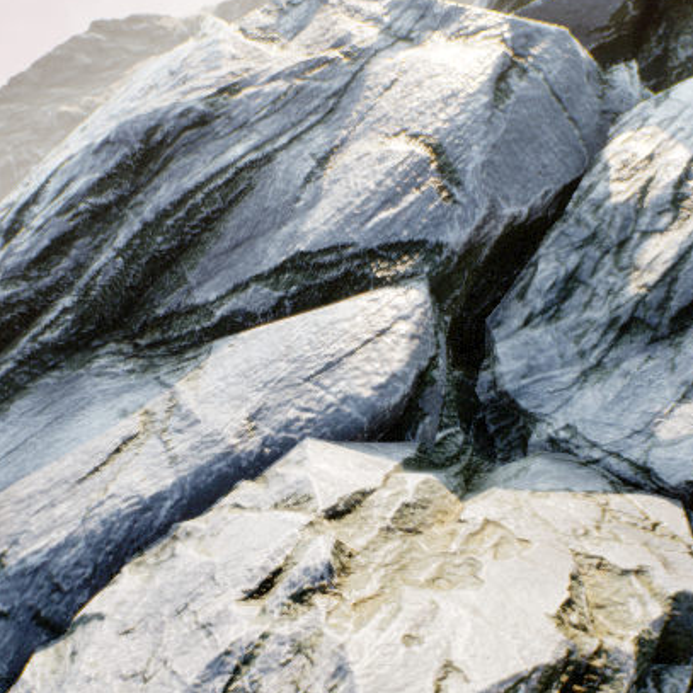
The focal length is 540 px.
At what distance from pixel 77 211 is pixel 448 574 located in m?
9.48

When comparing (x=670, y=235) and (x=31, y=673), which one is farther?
(x=670, y=235)

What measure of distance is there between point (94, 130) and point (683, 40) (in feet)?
38.9

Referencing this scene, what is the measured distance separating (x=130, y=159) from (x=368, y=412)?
779 centimetres

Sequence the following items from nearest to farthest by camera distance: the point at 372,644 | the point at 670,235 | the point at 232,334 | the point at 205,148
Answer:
the point at 372,644 → the point at 670,235 → the point at 232,334 → the point at 205,148

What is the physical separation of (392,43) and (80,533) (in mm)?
9395

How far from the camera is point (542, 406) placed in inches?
260

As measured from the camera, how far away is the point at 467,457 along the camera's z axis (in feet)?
20.3

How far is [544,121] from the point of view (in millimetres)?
8285

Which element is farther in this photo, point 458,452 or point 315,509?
point 458,452

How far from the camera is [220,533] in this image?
13.5 ft

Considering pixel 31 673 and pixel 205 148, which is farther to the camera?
pixel 205 148

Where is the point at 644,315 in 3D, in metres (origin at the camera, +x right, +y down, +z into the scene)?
(3.28, -0.28, 6.41)

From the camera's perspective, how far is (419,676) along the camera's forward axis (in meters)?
2.33

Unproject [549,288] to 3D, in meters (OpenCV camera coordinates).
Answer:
(2.60, -0.69, 7.47)

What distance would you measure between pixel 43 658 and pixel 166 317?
544 cm

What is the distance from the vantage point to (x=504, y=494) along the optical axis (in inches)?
186

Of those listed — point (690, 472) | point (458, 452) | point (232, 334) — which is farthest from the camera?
point (232, 334)

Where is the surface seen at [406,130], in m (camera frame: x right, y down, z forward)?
(0.82, -3.05, 8.54)

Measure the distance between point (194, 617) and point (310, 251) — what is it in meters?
5.32

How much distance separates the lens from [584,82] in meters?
9.16

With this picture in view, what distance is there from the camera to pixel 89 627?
4123mm

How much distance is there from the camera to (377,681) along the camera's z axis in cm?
223
